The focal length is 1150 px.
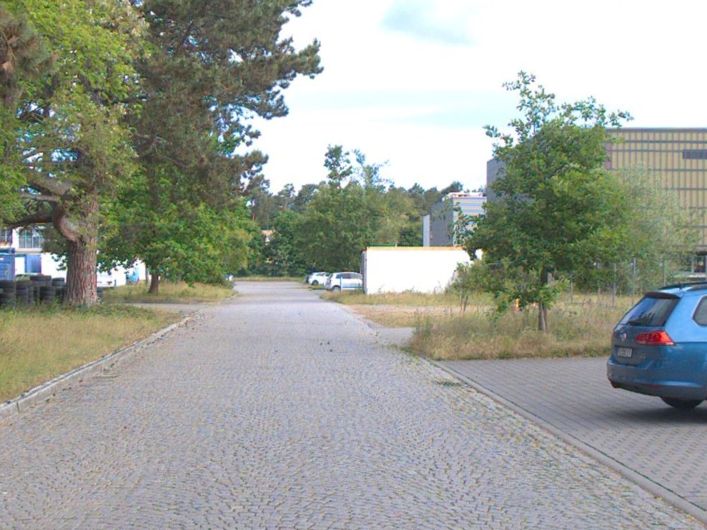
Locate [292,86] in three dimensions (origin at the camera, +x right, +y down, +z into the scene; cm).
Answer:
(-215, -595, 4026)

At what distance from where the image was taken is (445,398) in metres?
15.1

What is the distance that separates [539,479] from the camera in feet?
30.2

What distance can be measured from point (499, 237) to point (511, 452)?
13.4 meters

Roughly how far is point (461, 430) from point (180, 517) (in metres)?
5.27

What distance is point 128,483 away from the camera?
845cm

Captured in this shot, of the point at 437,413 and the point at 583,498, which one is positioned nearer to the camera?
the point at 583,498

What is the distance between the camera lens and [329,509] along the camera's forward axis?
7.63 metres

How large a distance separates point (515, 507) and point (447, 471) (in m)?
1.40

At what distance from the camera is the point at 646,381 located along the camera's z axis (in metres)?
13.1

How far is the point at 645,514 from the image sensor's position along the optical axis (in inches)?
320

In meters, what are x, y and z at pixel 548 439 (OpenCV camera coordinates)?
(1.97, 1.68, 11.82)

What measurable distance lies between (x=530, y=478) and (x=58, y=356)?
11.1 meters

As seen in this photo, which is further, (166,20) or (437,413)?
(166,20)

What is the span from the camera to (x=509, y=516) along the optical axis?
7738 mm

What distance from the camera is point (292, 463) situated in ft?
30.8

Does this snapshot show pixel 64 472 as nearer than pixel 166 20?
Yes

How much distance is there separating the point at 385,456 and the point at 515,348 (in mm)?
13046

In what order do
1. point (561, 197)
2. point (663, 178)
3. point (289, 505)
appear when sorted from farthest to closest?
point (663, 178), point (561, 197), point (289, 505)

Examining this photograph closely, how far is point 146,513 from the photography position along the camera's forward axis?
24.6ft

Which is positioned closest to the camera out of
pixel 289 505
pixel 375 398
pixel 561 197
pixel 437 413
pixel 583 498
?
pixel 289 505

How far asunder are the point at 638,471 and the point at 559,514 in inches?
96.3

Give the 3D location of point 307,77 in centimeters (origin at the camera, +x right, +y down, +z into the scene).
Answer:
(-145, -562, 3625)
